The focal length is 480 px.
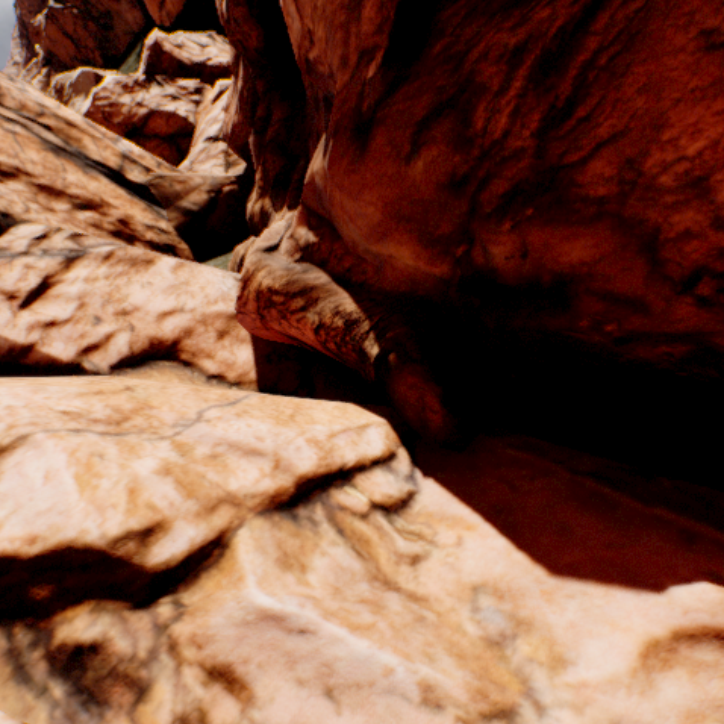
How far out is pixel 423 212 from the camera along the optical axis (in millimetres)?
7322

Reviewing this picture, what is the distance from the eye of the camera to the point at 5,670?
5327 millimetres

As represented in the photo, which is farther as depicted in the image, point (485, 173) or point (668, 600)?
point (485, 173)

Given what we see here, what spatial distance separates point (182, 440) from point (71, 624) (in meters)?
2.81

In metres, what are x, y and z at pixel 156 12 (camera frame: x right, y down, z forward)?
(-25.85, -44.48, 64.67)

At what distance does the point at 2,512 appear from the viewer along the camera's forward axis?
21.4ft

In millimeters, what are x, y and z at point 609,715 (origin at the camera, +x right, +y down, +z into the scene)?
(2153, 3066, 4002)

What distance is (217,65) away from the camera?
119 ft

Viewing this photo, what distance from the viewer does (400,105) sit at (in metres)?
6.77

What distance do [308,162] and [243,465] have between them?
878 cm

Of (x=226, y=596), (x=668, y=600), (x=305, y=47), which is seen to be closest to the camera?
(x=668, y=600)

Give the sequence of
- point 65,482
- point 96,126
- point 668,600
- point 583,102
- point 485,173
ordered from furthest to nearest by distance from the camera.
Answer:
point 96,126 > point 65,482 > point 485,173 > point 583,102 > point 668,600

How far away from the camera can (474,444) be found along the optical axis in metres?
7.61

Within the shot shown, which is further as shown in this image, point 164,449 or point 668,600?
point 164,449

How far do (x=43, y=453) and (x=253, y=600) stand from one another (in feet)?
12.3

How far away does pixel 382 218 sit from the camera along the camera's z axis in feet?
25.5

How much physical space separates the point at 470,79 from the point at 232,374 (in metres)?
7.96

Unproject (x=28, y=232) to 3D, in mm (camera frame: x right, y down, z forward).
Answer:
(-9158, -3567, 14217)

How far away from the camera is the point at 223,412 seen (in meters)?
8.74

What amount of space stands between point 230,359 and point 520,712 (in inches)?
369

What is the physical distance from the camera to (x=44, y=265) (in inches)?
524

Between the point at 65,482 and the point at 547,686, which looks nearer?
the point at 547,686

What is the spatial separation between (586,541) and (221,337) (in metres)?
9.45
